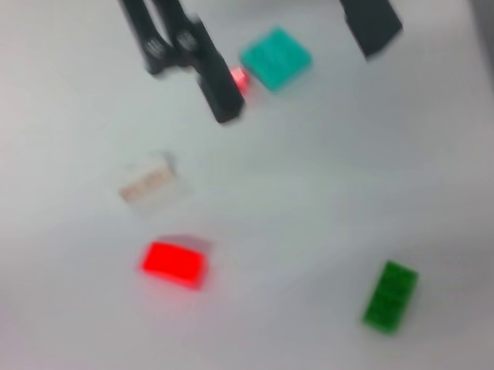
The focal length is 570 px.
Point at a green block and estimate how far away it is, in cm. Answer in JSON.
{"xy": [389, 295], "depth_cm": 27.2}
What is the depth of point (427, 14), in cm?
34.7
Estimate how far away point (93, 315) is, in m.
0.291
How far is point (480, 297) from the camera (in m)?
0.275
